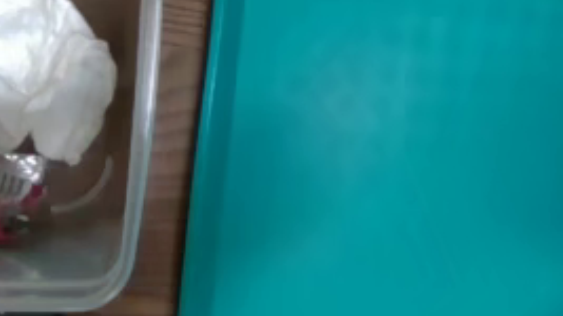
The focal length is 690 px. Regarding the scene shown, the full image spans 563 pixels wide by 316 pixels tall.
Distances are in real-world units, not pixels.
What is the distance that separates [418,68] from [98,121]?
0.526ft

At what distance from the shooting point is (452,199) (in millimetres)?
354

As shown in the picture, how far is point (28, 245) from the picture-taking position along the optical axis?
314mm

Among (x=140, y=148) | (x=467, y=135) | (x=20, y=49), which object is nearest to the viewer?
(x=140, y=148)

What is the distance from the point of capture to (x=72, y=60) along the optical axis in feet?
1.02

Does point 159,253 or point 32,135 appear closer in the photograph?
point 32,135

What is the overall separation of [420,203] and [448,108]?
0.165ft

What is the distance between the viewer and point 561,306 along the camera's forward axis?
0.36 meters

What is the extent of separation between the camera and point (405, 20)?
344mm

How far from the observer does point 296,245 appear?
0.35 meters

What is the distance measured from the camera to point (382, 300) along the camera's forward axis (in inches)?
13.91

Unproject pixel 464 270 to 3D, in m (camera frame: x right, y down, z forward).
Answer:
(0.095, 0.058, 0.357)

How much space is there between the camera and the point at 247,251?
34.4cm

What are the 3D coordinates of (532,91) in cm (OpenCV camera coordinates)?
(13.0, -3.5, 35.5)

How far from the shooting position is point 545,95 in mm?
356

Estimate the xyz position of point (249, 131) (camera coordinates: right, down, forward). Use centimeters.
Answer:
(-1.6, -1.3, 34.0)

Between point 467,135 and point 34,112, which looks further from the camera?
point 467,135

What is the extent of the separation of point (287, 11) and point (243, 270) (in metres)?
0.13

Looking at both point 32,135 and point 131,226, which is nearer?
point 131,226

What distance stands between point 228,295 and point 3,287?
0.416 ft

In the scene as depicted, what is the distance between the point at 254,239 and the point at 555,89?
174 mm

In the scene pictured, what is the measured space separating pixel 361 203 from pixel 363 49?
0.254ft

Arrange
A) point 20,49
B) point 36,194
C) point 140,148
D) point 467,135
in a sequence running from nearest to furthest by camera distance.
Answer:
point 140,148 < point 20,49 < point 36,194 < point 467,135
